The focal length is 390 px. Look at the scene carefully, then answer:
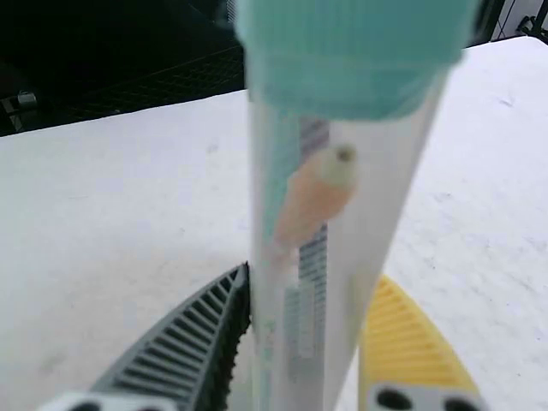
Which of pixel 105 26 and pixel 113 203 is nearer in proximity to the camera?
pixel 113 203

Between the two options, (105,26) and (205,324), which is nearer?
(205,324)

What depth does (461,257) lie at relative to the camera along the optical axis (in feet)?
0.976

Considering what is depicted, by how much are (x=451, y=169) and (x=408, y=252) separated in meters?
0.129

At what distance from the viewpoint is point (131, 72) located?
2.233 ft

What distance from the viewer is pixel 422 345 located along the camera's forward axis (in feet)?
0.305

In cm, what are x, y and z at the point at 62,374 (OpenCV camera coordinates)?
(-12.9, 10.3, 23.7)

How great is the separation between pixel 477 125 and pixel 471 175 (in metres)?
0.103

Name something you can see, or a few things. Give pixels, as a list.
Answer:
- pouch [342,258]

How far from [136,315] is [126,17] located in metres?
0.531

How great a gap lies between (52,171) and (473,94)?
1.653 ft

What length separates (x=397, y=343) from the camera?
9.5cm

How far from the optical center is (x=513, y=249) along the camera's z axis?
30.3 cm

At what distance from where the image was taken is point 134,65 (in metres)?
0.672

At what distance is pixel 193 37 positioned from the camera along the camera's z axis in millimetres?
689

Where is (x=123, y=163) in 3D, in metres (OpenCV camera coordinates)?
(-0.155, -0.044, 0.401)

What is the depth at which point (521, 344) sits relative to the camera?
0.802ft

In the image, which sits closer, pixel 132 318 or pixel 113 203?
pixel 132 318
